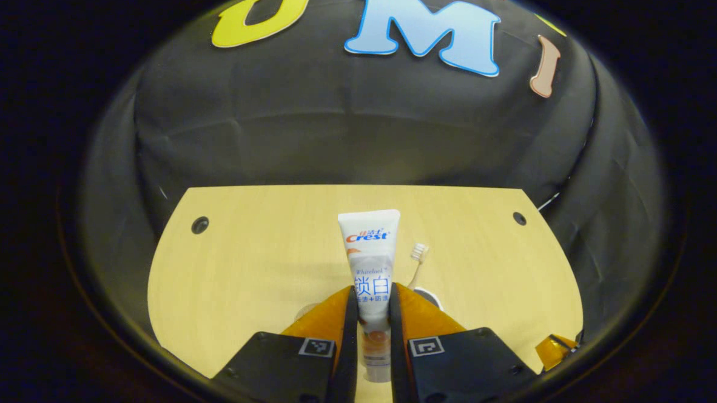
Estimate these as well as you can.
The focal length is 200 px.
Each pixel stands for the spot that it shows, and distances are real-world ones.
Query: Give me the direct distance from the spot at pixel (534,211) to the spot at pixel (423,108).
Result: about 523 millimetres
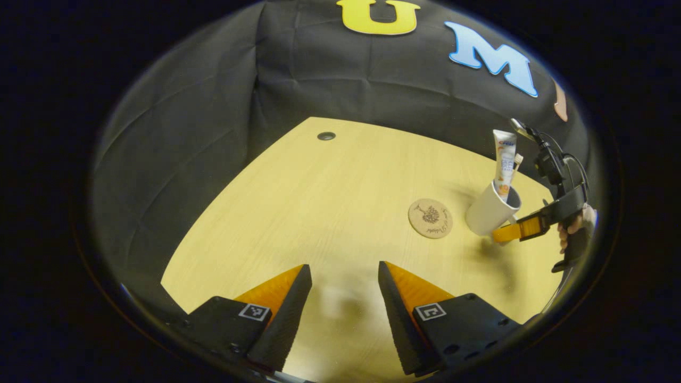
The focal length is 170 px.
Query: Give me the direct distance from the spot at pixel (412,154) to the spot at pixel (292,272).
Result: about 457 millimetres
